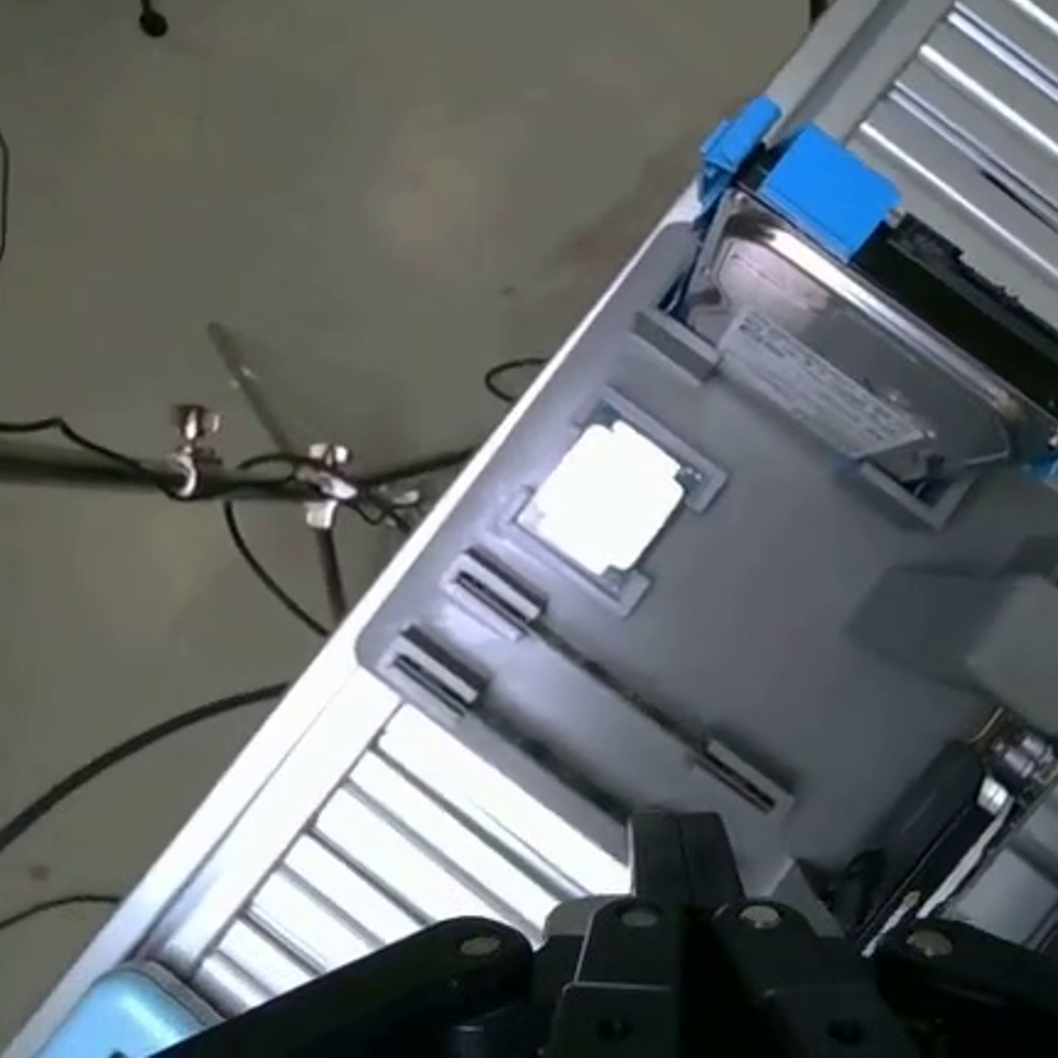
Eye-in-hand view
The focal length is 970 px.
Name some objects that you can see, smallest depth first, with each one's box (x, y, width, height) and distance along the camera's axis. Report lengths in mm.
1. light blue plastic object: [700, 96, 81, 113], 207 mm
2. light blue plastic object: [756, 125, 145, 135], 212 mm

